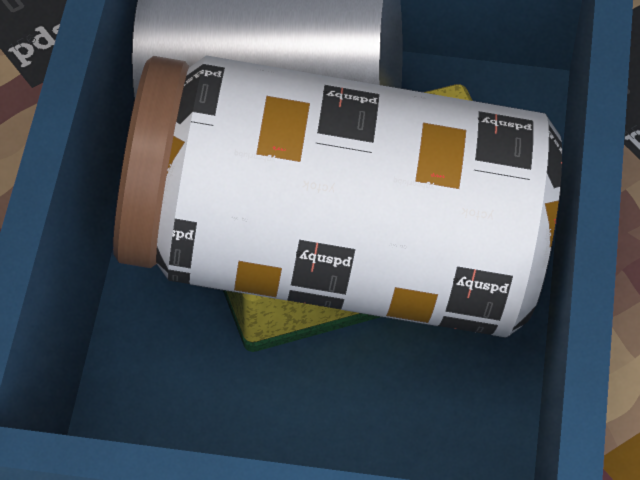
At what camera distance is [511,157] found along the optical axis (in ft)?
2.236

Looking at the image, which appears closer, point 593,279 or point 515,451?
point 593,279

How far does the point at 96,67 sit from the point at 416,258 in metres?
0.138

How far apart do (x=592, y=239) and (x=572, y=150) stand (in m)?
0.099

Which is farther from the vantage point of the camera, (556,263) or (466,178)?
(556,263)

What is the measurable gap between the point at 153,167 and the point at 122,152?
12.7 cm

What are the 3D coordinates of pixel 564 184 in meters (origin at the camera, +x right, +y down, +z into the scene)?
(0.095, -0.022, 0.789)

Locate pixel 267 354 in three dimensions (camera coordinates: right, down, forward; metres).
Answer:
(-0.020, 0.044, 0.777)

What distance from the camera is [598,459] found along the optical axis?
2.028 feet

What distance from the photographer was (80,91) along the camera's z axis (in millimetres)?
700

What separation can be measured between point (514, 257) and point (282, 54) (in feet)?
0.409

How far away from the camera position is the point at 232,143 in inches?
26.55

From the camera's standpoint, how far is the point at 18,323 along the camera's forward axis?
2.116ft

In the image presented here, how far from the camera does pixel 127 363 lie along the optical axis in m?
0.774

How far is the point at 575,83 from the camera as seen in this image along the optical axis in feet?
2.624

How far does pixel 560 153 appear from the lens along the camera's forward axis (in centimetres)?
69.3

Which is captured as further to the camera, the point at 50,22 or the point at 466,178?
the point at 50,22

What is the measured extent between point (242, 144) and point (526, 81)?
22.0 cm

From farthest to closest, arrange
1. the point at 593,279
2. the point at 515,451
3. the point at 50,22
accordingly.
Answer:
the point at 50,22, the point at 515,451, the point at 593,279

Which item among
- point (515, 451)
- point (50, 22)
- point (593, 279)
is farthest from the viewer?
point (50, 22)

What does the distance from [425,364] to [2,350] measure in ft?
0.646

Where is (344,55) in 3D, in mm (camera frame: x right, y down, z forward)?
(9, -67, 738)

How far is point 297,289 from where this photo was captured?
0.695 metres
